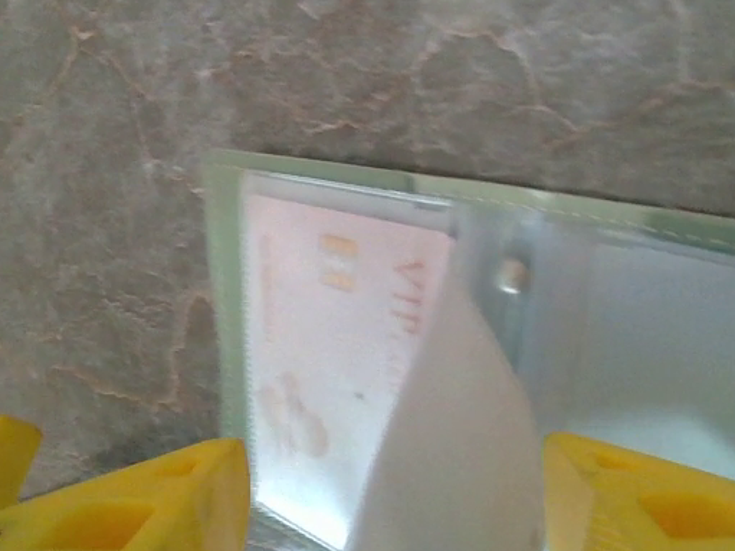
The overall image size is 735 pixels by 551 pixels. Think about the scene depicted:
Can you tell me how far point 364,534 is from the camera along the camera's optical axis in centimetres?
11.7

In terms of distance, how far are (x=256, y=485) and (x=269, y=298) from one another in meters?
0.059

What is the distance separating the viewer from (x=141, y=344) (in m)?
0.198

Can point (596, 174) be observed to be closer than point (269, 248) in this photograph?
Yes

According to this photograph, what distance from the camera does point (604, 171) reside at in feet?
0.299

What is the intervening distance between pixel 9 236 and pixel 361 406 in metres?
0.202

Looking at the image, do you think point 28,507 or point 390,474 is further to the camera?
point 390,474

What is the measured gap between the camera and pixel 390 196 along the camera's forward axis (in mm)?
109

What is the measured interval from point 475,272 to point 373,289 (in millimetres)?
22

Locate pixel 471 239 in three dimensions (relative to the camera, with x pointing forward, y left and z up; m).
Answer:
(0.104, -0.019, 0.007)

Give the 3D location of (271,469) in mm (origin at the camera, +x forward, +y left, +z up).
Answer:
(154, 26, -52)

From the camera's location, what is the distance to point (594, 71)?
88 mm

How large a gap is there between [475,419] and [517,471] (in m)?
0.012

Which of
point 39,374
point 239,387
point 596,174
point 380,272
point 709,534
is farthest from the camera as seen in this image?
point 39,374

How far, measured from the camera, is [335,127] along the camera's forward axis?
12.4 cm

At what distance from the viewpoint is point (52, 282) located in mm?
231

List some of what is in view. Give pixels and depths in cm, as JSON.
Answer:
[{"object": "white card", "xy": [332, 354], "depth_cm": 12.8}]

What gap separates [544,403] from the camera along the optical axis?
108mm
